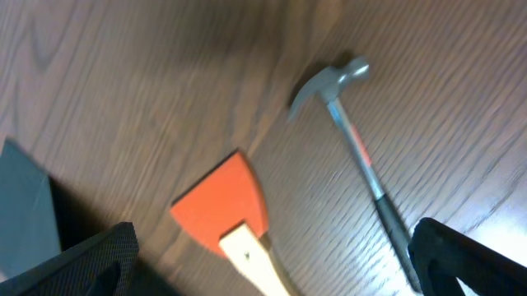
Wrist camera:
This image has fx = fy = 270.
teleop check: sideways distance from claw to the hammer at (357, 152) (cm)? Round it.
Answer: 7 centimeters right
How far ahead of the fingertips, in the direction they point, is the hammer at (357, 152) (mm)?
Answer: about 113 millimeters
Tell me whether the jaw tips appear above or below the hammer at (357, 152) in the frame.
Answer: below
